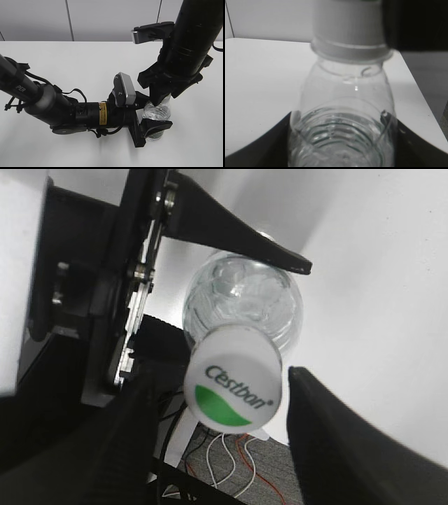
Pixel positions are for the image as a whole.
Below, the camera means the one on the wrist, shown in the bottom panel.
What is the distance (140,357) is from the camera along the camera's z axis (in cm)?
16.3

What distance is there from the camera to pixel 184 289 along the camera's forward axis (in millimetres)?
274

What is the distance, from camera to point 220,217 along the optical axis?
0.465ft

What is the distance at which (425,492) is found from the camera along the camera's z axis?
0.056 metres

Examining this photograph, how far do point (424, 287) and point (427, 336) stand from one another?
1.65 inches

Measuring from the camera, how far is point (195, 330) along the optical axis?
0.160m

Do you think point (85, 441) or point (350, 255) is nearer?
point (85, 441)

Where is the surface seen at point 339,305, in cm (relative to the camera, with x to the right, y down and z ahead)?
(8.9, -1.4, 27.0)

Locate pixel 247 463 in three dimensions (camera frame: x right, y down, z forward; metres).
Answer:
(0.082, 0.526, 1.297)

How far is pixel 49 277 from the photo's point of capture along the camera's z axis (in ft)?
0.437

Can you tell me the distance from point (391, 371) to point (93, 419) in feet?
0.869

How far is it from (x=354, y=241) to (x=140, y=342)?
0.172 meters

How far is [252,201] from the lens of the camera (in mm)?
245

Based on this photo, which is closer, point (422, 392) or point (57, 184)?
point (57, 184)

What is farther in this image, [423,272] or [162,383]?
[423,272]

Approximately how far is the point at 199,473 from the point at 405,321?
4.016 feet

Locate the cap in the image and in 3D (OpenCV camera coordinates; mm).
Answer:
[234, 388], at (3, 19, 101)

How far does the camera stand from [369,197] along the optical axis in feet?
0.783
